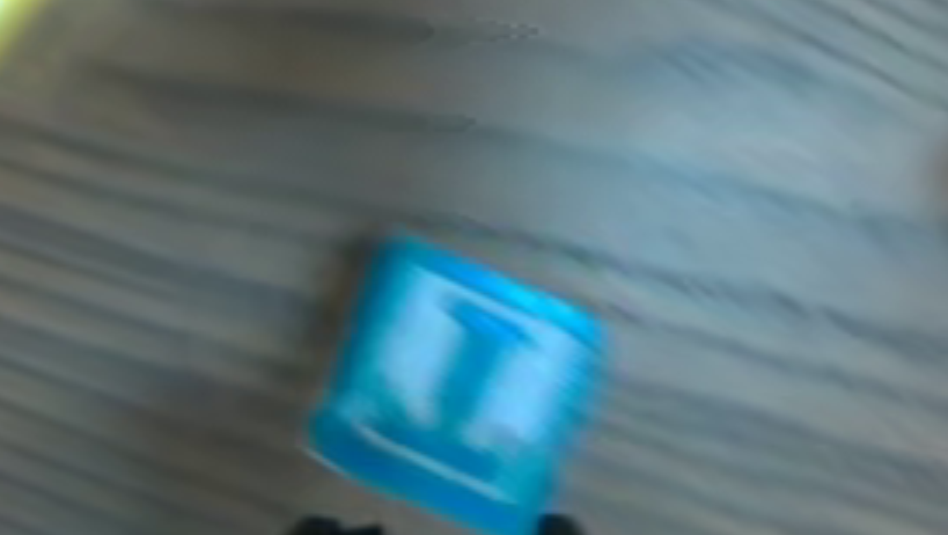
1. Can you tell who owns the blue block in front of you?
No, I can't tell who owns the blue block from the photo.
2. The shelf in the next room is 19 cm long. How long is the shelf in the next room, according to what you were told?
The shelf in the next room is 19 cm long.
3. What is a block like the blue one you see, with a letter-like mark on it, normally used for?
Playing, stacking and learning letters
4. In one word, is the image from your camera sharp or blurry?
Blurry
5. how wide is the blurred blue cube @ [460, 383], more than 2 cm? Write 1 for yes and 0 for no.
1
